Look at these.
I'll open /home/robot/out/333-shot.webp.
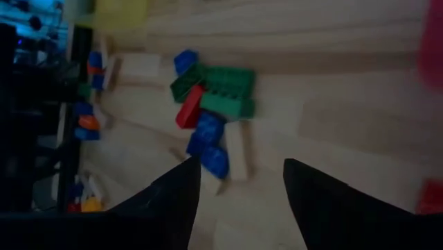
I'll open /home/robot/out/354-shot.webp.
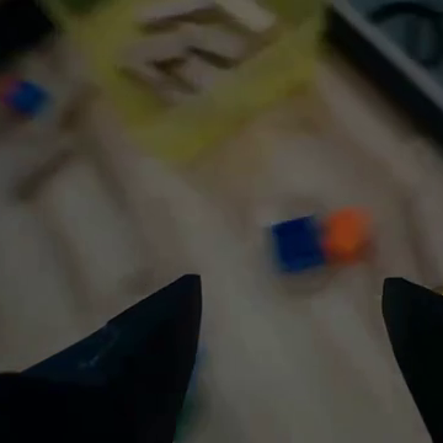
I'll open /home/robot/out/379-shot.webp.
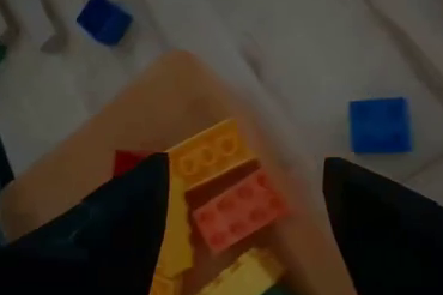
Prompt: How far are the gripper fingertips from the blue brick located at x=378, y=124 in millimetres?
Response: ~148 mm

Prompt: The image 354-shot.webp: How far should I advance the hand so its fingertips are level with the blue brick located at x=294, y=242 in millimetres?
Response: ~161 mm

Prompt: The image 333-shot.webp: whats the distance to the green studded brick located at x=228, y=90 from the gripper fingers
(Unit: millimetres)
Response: ~186 mm

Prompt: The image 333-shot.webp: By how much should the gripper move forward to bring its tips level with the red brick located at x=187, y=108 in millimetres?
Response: ~205 mm

